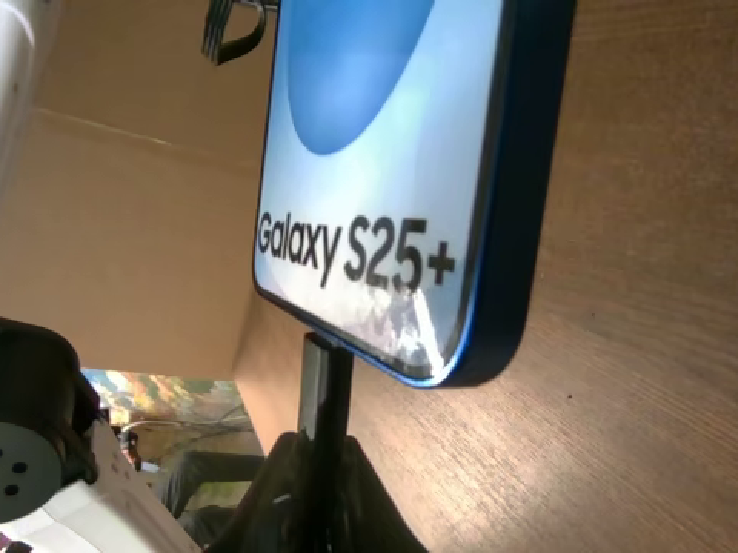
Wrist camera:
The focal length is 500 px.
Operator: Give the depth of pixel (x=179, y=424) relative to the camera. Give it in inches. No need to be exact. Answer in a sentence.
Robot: Judging by eye, pixel (x=179, y=424) is 97 inches from the camera.
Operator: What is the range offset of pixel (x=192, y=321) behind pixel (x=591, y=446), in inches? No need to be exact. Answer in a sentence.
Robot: Subtracting the depth of pixel (x=591, y=446) from that of pixel (x=192, y=321) gives 21 inches.
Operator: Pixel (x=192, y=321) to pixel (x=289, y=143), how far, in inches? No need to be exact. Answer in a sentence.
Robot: Pixel (x=289, y=143) lies at a distance from pixel (x=192, y=321) of about 31 inches.
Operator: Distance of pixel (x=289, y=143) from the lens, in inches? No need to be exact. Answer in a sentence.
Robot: The distance between the lens and pixel (x=289, y=143) is 4 inches.
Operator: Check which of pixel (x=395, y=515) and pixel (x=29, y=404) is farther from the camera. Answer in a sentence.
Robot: From the camera's viewpoint, the farther of pixel (x=395, y=515) and pixel (x=29, y=404) is pixel (x=29, y=404).
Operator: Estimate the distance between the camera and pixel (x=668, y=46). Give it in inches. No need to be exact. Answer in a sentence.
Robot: The distance between the camera and pixel (x=668, y=46) comes out to 11 inches.
